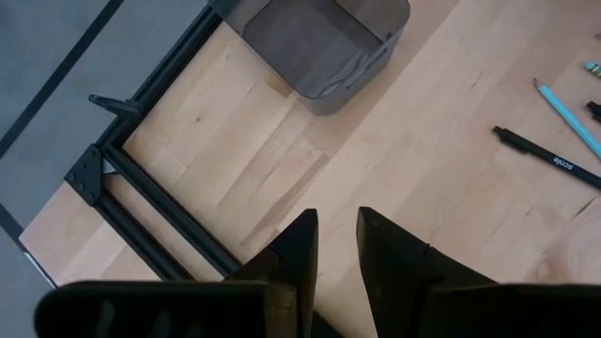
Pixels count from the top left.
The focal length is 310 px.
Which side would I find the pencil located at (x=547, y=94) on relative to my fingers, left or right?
right
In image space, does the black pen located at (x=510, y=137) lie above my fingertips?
Yes
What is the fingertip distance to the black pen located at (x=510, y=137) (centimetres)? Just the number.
30.6
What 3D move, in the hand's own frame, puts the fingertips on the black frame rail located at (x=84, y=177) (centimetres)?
29.2 left, 8.4 down, 26.4 forward
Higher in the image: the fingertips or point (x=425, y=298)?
The fingertips
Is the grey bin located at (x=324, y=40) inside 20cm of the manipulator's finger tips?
No
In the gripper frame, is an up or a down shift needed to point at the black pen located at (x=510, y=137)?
down
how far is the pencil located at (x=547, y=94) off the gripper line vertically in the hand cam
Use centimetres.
2.3 up
